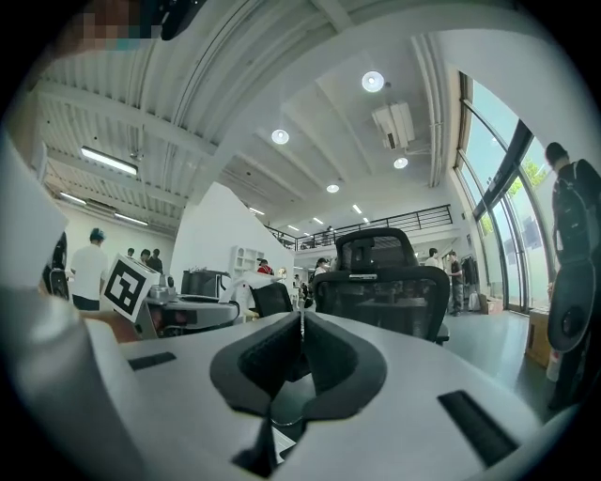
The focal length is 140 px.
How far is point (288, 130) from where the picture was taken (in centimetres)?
393.3

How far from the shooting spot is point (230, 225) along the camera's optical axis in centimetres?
357.4

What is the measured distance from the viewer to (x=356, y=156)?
476.5 cm

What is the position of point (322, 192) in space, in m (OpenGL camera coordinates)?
(0.953, 2.416, -6.648)

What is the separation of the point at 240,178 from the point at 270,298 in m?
6.05

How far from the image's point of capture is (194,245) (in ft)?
8.35

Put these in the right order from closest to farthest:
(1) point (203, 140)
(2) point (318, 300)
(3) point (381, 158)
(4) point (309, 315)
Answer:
(4) point (309, 315) → (2) point (318, 300) → (1) point (203, 140) → (3) point (381, 158)

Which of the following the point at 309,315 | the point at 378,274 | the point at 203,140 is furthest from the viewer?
the point at 203,140

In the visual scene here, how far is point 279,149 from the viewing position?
4526mm

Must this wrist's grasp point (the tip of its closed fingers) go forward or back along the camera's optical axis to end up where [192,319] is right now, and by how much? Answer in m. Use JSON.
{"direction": "forward", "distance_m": 0.038}

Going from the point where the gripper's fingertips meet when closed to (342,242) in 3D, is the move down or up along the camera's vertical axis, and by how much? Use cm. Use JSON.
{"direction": "up", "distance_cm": 4.8}

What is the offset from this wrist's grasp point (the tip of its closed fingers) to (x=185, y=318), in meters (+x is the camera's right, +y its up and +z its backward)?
(-0.147, -0.047, -0.034)

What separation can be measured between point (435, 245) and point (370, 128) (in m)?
4.61

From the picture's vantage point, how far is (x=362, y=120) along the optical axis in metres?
3.28

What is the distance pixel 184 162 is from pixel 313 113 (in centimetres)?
375.4

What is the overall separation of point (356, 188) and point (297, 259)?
166.04 inches

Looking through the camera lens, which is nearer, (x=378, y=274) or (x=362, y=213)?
(x=378, y=274)

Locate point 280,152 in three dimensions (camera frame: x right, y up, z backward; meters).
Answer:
(-0.821, 3.225, -4.605)

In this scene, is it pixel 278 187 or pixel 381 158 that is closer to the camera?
pixel 381 158

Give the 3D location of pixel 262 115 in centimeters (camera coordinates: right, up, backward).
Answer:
(-36.8, 115.0, -100.7)

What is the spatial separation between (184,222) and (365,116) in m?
5.36

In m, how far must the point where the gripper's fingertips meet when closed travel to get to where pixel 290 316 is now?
0.01

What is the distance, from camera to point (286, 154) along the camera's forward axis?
4.71 meters

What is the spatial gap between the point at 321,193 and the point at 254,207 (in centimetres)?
322.7

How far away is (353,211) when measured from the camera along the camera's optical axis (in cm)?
591.5

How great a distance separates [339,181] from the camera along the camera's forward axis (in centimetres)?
616.4

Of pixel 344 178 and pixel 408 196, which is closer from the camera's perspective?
pixel 408 196
